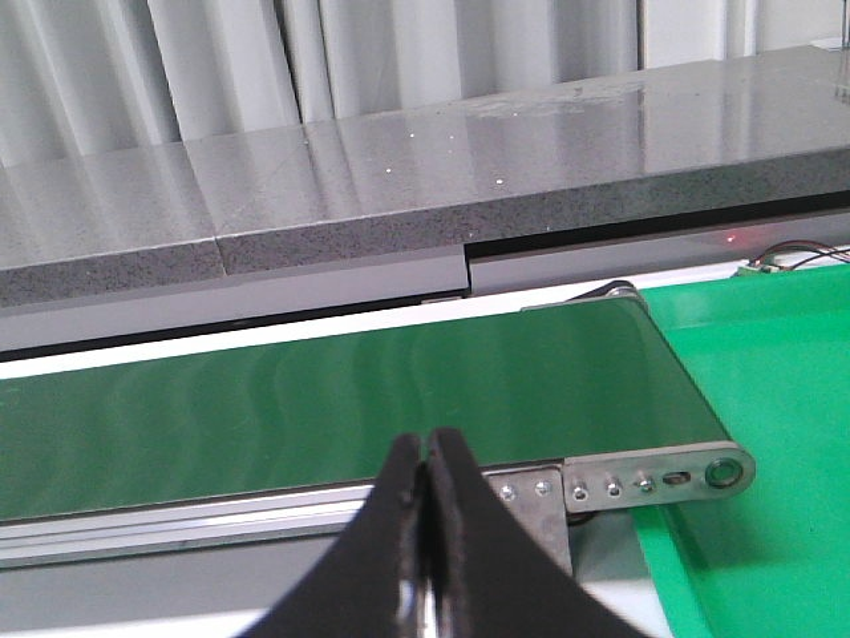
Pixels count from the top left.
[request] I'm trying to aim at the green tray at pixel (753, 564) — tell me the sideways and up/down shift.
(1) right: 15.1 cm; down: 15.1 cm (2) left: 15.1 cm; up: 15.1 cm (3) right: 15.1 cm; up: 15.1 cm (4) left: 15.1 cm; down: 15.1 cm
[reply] 1
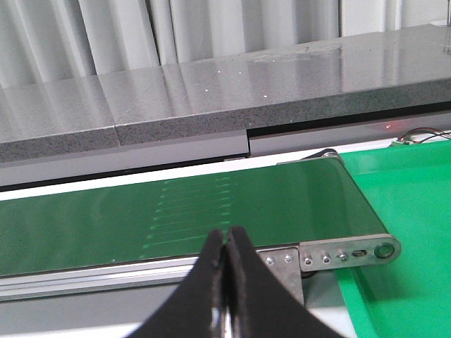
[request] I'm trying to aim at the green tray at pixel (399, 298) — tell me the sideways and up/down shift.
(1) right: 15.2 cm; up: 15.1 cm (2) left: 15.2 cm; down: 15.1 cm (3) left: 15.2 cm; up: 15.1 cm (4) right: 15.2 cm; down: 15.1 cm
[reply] 4
